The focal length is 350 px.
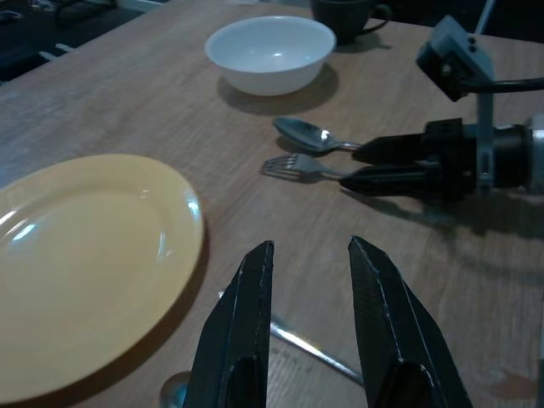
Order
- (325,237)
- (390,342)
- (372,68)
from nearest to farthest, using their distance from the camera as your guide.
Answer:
(390,342)
(325,237)
(372,68)

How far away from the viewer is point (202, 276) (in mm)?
246

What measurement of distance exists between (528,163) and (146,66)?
17.99 inches

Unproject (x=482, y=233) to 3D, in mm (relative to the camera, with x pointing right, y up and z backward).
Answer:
(157, -24, -264)

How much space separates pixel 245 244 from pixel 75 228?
0.456ft

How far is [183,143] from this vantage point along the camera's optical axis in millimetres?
356

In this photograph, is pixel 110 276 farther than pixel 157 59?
No

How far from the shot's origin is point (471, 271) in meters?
0.242

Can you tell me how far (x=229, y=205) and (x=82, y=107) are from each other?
262 mm

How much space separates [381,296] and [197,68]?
453 millimetres

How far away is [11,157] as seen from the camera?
359mm

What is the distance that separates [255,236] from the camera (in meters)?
0.270

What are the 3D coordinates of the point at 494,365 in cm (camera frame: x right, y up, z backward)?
(12.7, -9.5, -20.1)

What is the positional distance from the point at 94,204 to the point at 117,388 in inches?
6.06

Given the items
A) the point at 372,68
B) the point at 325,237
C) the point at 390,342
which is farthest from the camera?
the point at 372,68

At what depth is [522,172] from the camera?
241 millimetres

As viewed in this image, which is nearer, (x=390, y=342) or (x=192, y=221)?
(x=390, y=342)

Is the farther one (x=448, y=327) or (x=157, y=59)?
(x=157, y=59)

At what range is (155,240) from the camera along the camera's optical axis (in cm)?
26.3

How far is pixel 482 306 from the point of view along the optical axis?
8.84 inches

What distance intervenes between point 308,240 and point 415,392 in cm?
20.0

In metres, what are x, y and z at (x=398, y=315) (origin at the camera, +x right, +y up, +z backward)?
(0.026, -0.024, -0.074)

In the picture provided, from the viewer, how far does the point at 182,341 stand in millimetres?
216
